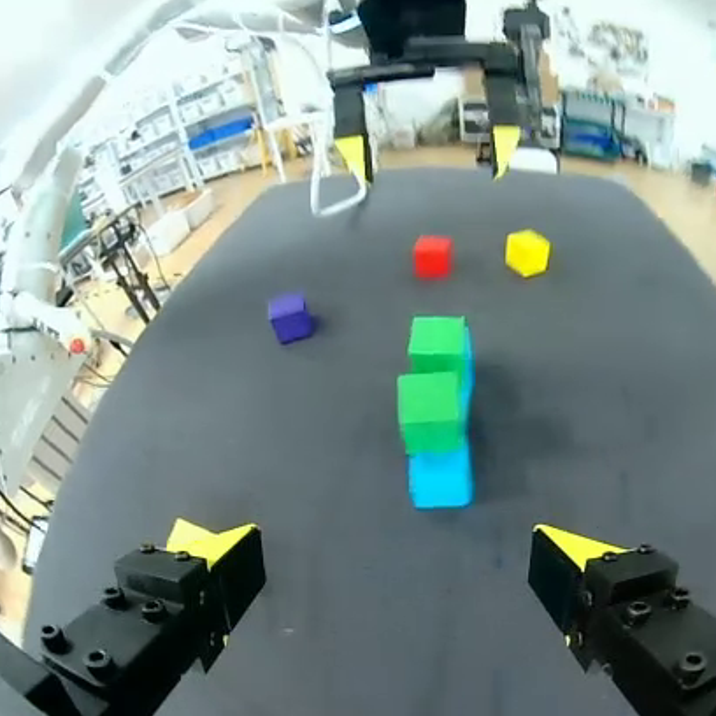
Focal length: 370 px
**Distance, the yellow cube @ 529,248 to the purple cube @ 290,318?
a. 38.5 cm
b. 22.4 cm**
b

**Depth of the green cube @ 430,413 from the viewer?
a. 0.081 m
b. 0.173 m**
b

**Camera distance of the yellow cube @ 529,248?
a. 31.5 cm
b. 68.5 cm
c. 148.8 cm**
a

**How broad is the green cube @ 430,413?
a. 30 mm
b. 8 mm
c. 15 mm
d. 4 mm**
a

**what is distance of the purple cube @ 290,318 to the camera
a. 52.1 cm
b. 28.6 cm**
b

